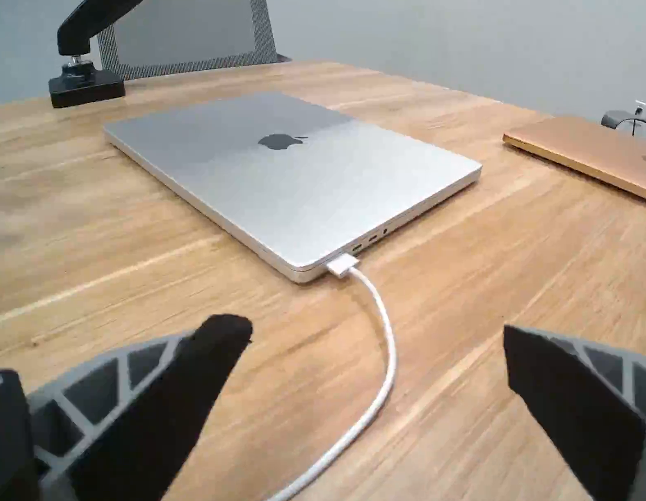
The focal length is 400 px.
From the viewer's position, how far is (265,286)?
233 millimetres

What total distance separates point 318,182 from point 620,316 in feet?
0.736

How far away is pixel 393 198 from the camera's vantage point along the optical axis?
0.938 ft

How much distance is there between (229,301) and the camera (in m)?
0.223

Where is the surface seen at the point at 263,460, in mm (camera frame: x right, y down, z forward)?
(-24, 80, 153)

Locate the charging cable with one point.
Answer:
(379, 395)

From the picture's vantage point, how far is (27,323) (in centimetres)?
20.4

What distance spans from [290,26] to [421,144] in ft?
6.465

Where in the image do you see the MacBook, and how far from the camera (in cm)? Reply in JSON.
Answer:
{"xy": [291, 175], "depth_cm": 31.3}

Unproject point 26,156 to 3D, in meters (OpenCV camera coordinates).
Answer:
(-0.298, -0.090, 0.379)

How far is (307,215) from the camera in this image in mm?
266

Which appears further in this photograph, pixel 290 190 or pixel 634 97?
pixel 634 97

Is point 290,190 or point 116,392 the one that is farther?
point 290,190

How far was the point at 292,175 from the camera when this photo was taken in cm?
31.3

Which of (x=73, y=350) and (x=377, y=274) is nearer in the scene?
(x=73, y=350)

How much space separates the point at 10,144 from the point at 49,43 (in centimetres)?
141.0

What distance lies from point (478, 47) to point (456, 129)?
2210mm

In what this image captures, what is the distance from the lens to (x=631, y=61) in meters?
1.648

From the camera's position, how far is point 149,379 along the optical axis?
0.076 m
